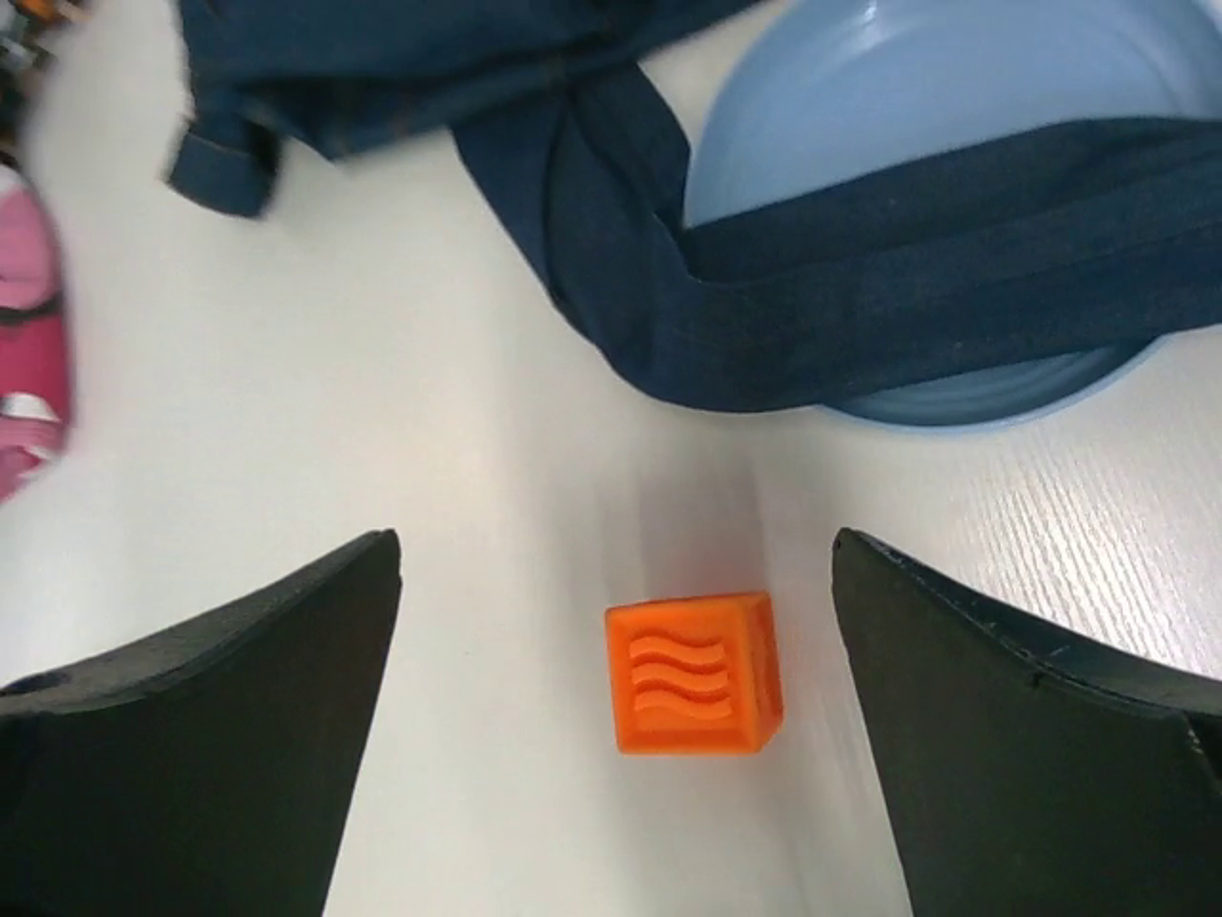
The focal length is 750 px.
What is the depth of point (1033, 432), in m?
0.285
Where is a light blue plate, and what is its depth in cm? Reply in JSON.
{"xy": [936, 86], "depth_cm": 30.1}
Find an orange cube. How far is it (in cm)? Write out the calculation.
Position in the image: (692, 673)
Edges: (611, 686), (778, 670)
Apparent span = sqrt((778 - 611)^2 + (686 - 670)^2) = 168 px
Physical span: about 6.6 cm
Depth = focal length * physical span / apparent span = 750 * 6.6 / 168 = 29.5 cm
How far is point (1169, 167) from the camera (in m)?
0.257
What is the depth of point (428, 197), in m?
0.399
